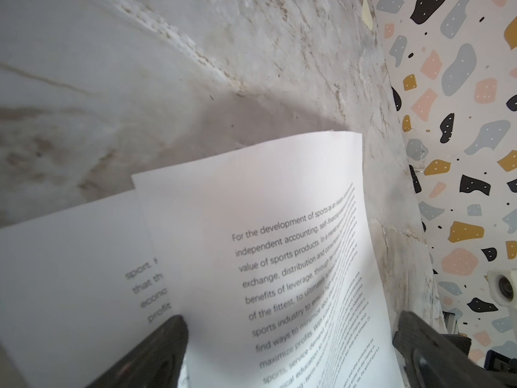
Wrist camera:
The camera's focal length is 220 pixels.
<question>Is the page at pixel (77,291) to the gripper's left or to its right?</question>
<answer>left</answer>
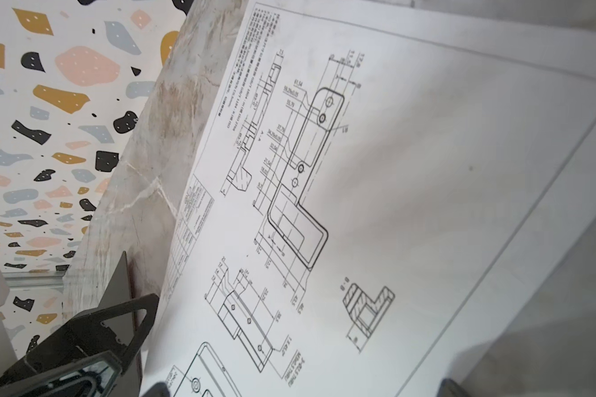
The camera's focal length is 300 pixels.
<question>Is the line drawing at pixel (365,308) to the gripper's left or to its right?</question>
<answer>right</answer>
